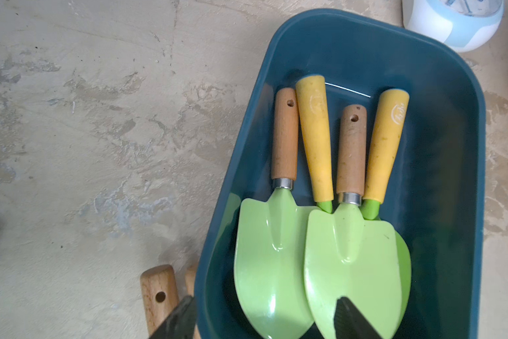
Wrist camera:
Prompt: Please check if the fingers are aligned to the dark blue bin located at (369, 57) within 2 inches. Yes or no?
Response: No

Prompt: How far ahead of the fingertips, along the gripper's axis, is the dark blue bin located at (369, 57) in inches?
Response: 6.1

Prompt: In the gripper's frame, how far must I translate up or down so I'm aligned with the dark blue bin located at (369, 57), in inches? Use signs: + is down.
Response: -3.6

